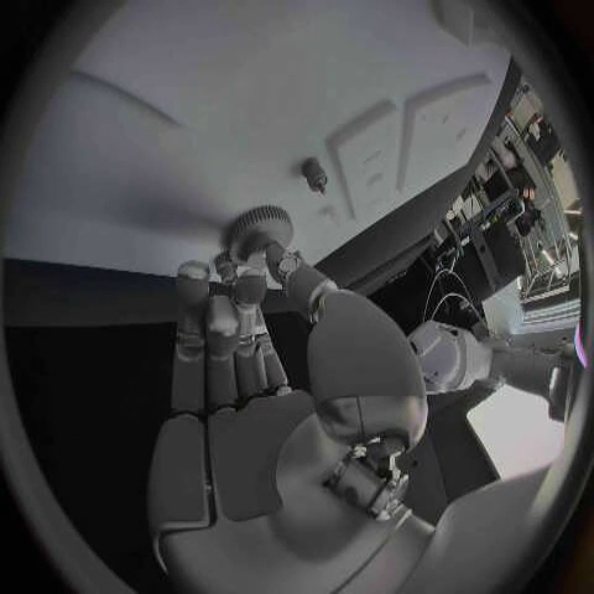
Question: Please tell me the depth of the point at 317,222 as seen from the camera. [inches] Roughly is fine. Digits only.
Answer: 7

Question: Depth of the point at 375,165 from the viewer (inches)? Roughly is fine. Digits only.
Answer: 4

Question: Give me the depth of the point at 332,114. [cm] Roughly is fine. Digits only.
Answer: 7

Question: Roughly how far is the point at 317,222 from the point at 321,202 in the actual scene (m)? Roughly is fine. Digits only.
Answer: 0.03

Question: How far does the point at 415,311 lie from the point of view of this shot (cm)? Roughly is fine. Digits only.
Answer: 198

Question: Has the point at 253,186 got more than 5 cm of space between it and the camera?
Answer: yes

